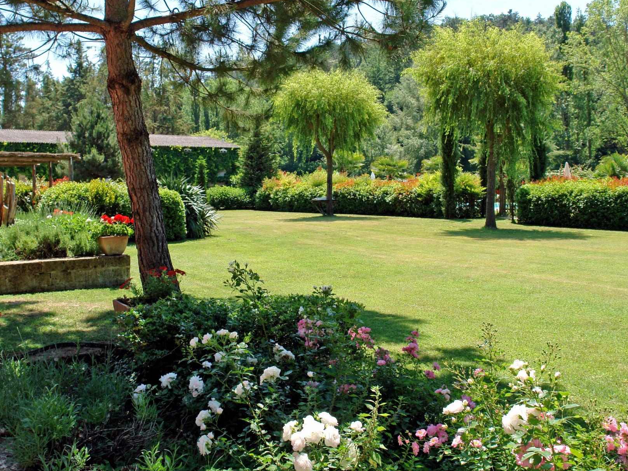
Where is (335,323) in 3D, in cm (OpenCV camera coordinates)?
(11, 47, 272)

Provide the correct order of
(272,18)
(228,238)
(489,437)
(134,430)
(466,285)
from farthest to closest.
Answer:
(228,238)
(466,285)
(272,18)
(134,430)
(489,437)

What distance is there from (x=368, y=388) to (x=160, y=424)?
0.99 m

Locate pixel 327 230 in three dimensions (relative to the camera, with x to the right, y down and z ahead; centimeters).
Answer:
(38, -16, 1519)

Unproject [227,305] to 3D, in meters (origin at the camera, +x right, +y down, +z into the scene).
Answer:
(-0.63, 0.50, 3.63)

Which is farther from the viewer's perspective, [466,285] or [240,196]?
[240,196]

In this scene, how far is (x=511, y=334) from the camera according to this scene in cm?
494

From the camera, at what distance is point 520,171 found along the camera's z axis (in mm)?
18536

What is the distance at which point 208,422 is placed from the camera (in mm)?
2173

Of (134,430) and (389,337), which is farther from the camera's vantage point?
(389,337)

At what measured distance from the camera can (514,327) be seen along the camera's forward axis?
5.17 m

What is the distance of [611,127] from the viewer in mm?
38525

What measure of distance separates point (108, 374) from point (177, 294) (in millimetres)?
1222

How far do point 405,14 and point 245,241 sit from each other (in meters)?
8.14

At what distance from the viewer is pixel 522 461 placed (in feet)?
5.20

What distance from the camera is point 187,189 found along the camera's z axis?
1337 cm

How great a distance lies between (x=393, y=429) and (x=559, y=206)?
1519 centimetres

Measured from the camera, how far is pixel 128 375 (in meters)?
3.04

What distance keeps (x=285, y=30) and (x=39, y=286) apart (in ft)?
15.6

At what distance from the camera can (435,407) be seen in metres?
2.32

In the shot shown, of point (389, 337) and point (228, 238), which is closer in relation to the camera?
point (389, 337)

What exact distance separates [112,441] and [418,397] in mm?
1404

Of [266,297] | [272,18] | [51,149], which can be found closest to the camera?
[266,297]
